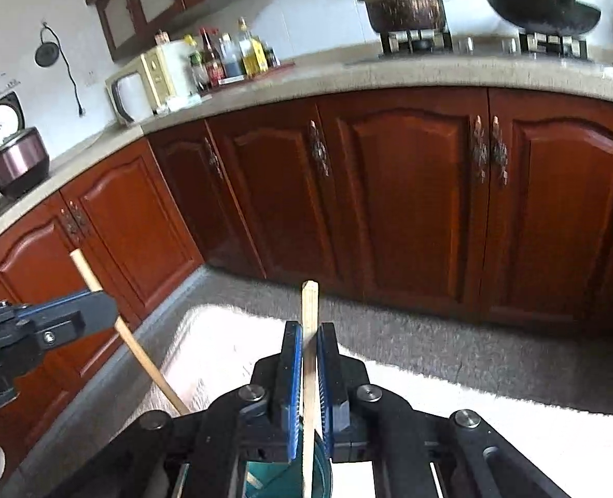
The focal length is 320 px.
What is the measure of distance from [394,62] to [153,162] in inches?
39.71

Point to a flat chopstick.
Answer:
(310, 379)

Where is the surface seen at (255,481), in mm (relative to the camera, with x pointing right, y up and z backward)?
(-38, -176, -192)

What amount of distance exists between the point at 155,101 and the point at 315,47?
0.734 meters

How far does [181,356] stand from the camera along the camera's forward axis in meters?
0.402

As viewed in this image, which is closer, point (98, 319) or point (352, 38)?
point (98, 319)

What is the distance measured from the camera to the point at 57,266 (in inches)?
34.59

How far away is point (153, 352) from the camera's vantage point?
1.177m

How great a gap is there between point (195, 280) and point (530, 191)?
139.2cm

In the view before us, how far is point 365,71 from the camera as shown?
1.935 ft

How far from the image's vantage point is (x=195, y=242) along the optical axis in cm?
143.0

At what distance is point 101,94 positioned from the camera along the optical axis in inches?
52.10

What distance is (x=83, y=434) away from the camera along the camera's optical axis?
0.859 meters

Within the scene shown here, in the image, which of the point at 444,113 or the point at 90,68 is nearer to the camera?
the point at 444,113

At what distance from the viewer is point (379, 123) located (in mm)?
671

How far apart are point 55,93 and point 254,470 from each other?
1.801 metres

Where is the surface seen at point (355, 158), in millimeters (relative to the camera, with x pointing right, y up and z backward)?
(121, 224, -761)

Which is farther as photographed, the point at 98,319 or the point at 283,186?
the point at 283,186
